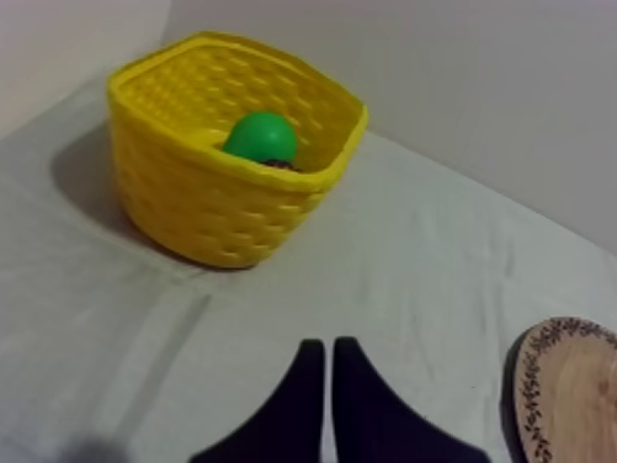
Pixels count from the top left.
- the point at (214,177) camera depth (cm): 29
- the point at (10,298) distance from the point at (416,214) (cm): 42
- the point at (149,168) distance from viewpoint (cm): 30
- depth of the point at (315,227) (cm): 45
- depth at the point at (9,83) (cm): 37
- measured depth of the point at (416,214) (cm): 53
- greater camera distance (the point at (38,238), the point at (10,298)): point at (38,238)
